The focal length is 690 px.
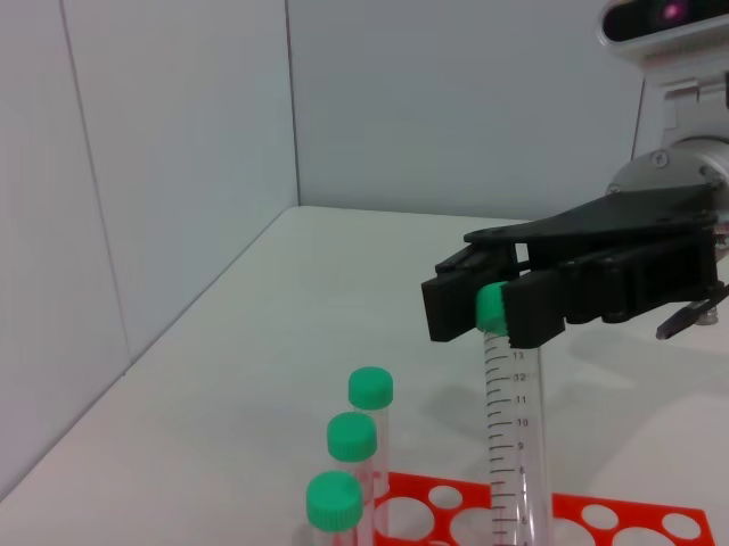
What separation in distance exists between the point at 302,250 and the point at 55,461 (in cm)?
33.9

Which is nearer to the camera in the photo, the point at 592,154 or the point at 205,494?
the point at 205,494

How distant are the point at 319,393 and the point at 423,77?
15.98 inches

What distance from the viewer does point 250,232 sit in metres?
0.720

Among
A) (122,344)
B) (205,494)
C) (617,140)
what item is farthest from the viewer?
(617,140)

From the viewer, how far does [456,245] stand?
2.378 feet

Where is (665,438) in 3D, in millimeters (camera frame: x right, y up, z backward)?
(201, -106, -455)

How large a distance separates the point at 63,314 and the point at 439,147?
468mm

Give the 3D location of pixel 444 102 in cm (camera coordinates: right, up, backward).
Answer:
(9.6, 19.0, -75.9)

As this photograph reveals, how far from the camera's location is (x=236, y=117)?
0.661 m

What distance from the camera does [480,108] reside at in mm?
753

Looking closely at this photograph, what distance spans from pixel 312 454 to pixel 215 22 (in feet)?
1.253

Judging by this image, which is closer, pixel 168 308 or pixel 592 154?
pixel 168 308

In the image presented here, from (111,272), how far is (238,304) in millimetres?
142

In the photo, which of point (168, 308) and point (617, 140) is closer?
point (168, 308)

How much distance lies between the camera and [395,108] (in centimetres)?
77.5

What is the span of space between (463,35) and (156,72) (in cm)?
34.4

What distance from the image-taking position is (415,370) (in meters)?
0.524

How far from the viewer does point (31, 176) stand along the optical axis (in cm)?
40.8

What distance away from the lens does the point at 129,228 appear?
1.669 ft

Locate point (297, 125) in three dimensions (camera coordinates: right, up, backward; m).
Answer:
(-0.069, 0.176, -0.809)

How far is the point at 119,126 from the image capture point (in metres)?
0.484

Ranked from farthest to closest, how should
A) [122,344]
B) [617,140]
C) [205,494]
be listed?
1. [617,140]
2. [122,344]
3. [205,494]
